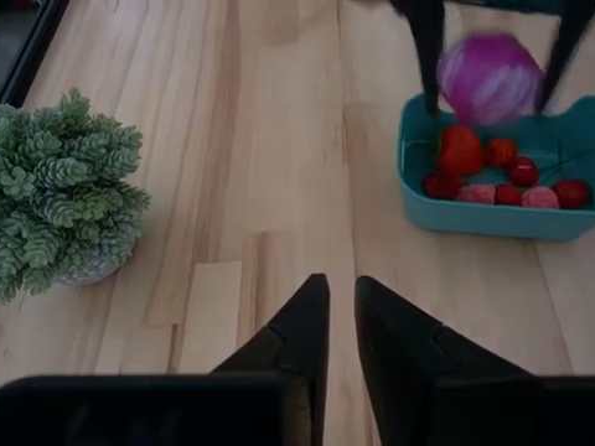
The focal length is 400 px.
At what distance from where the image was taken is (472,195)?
301mm

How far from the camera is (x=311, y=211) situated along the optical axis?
0.346 m

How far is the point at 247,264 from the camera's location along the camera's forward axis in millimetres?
331

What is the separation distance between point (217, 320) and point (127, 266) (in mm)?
100

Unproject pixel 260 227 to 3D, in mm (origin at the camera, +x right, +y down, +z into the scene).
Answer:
(-31, 4, 346)

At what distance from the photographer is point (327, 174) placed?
36.3 cm

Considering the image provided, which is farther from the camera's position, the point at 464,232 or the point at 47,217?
the point at 464,232

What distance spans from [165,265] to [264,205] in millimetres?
99

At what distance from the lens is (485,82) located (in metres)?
0.208

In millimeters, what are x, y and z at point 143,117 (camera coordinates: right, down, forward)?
(-167, -115, 439)

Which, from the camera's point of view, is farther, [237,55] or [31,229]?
[237,55]

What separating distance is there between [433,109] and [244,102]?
0.229m

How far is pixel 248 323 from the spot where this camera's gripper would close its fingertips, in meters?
0.210

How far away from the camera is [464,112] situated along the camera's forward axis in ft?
0.729

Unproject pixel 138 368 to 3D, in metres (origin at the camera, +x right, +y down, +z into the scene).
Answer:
(-0.120, 0.110, 0.301)

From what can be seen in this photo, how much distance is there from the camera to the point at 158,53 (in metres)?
0.491

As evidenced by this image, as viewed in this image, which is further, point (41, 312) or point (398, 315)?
point (41, 312)

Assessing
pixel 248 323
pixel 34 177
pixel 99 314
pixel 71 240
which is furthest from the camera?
pixel 99 314

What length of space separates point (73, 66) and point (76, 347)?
365 millimetres

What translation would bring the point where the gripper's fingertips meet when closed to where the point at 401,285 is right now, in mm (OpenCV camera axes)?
(66, 27, 192)

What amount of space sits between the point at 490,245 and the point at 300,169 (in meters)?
0.173

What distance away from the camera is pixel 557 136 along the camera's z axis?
1.031 feet

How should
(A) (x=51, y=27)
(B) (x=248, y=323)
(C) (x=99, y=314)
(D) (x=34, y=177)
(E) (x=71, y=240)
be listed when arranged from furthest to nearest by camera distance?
(A) (x=51, y=27), (C) (x=99, y=314), (B) (x=248, y=323), (E) (x=71, y=240), (D) (x=34, y=177)

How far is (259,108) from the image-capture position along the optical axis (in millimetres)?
417

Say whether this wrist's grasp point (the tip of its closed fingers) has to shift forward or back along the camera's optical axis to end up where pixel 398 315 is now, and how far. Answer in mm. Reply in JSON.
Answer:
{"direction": "back", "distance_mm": 30}

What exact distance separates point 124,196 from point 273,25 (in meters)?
0.304

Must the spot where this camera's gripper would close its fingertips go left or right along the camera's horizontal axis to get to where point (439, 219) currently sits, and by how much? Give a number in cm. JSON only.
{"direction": "right", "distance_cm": 9.3}
